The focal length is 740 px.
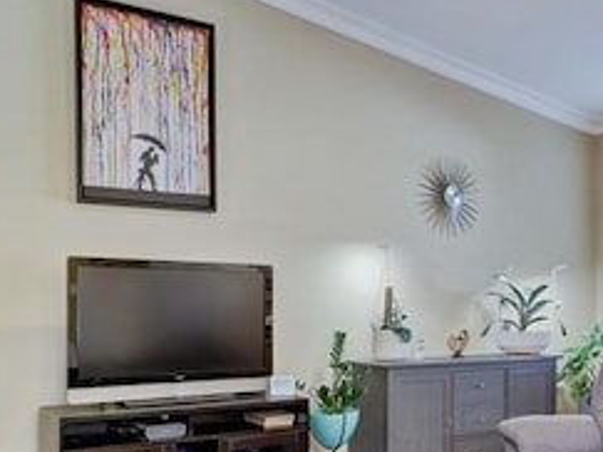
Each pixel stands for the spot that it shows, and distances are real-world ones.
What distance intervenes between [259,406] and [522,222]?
9.11 ft

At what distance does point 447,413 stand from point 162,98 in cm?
242

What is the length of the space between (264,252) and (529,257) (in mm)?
2293

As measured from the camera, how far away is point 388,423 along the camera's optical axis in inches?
165

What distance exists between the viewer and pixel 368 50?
4904mm

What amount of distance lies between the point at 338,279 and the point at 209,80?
4.43 feet

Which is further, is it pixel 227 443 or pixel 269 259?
pixel 269 259

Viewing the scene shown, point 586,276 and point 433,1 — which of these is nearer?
point 433,1

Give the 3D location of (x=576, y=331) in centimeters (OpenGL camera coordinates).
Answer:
(228, -87, -574)

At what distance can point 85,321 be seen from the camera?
12.3 feet

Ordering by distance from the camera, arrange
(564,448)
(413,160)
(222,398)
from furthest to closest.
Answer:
(413,160), (222,398), (564,448)

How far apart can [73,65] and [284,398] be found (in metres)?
1.94

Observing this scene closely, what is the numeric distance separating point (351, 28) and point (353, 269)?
59.0 inches

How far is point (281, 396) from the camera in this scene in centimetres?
391

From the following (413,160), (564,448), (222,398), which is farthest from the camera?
(413,160)

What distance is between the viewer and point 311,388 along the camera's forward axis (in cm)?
444

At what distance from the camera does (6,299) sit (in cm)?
375

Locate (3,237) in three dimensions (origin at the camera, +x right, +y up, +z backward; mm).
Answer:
(-1340, -82, -3779)

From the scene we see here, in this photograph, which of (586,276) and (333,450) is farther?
(586,276)

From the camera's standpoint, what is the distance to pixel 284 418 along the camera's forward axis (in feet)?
12.5

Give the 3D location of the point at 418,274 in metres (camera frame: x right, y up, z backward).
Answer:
(0.80, -0.33, -4.93)

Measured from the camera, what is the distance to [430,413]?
4337 mm

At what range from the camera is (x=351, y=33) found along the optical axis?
4.83 m
